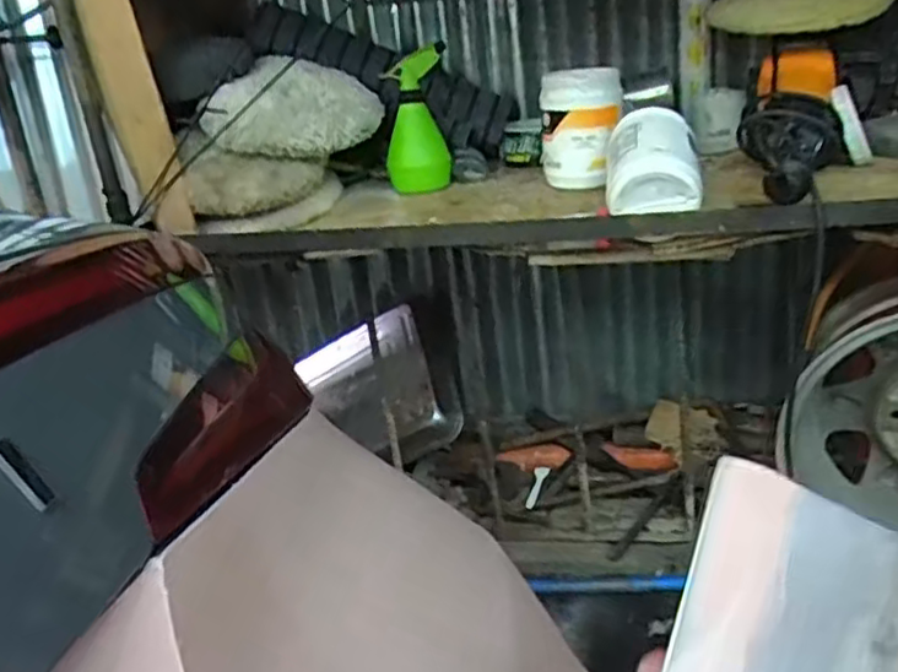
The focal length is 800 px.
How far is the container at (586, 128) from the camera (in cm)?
97.0
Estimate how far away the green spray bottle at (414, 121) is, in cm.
107.0
